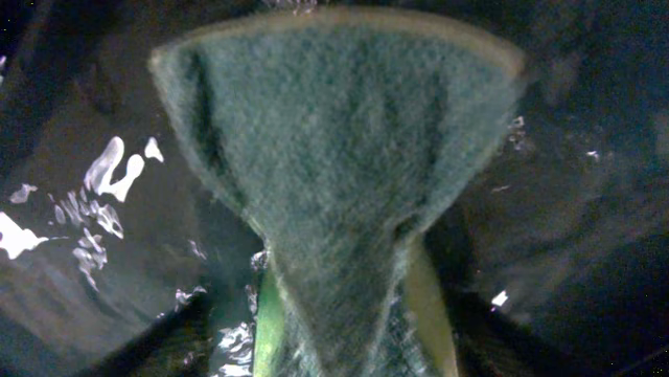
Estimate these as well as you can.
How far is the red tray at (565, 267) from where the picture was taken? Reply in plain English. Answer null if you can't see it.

null

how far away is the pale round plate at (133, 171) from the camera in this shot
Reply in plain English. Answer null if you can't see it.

null

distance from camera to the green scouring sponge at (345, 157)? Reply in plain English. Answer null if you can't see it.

The green scouring sponge at (345, 157) lies at roughly 6.6 cm from the camera.

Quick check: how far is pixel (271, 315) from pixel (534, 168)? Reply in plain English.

The vector from pixel (271, 315) to pixel (534, 168) has a length of 6.8 cm.

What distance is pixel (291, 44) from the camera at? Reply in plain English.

Pixel (291, 44) appears at a camera distance of 6.0 cm.

